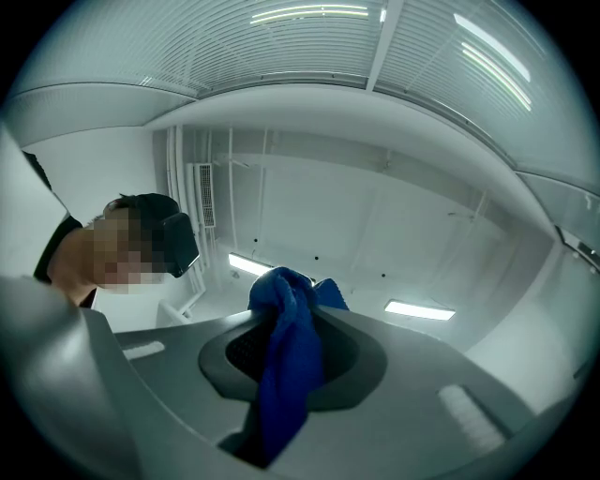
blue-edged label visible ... No
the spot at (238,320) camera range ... 0.07 m
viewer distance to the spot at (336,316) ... 0.08 m
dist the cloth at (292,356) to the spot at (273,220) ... 1.95 m
